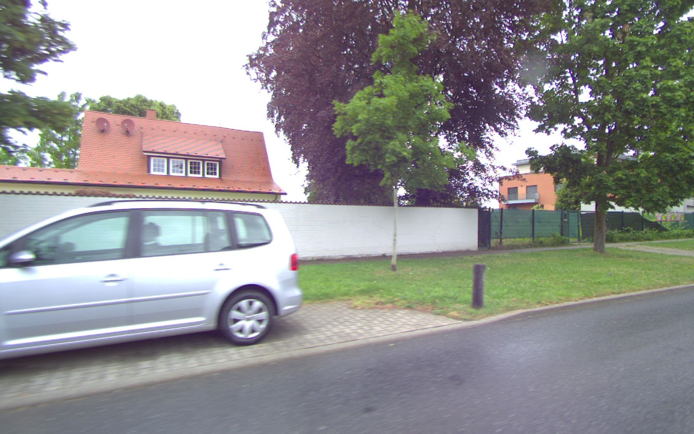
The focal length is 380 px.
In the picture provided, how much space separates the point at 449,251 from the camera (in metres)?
16.1

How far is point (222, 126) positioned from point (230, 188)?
8.00 meters

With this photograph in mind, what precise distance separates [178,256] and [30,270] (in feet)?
4.06

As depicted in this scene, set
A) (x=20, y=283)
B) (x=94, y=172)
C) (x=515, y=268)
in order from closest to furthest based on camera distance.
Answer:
1. (x=20, y=283)
2. (x=515, y=268)
3. (x=94, y=172)

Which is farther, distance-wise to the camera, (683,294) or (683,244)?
(683,244)

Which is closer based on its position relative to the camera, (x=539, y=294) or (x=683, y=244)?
(x=539, y=294)

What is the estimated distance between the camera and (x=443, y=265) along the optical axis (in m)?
11.0

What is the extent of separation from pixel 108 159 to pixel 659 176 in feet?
99.8

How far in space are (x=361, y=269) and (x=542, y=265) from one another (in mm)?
5598

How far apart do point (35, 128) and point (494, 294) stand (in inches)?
322

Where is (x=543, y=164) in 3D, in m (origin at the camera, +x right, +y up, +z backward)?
(8.53, 2.16, -16.41)

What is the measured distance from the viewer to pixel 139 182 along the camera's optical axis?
2344 cm

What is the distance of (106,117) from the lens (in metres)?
27.5

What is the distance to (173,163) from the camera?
29.8 m

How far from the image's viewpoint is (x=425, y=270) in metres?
10.0

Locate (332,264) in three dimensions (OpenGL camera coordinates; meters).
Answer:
(-0.40, -1.31, -11.10)

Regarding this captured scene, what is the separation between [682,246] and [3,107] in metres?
25.9

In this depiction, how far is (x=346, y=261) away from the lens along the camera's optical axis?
12.0 meters

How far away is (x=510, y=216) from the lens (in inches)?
761

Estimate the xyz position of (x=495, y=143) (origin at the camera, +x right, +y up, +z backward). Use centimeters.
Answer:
(680, 322, -1737)

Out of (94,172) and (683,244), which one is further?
(94,172)

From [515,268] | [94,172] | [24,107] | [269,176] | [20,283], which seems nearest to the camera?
[20,283]

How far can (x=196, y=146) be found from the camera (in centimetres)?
2845
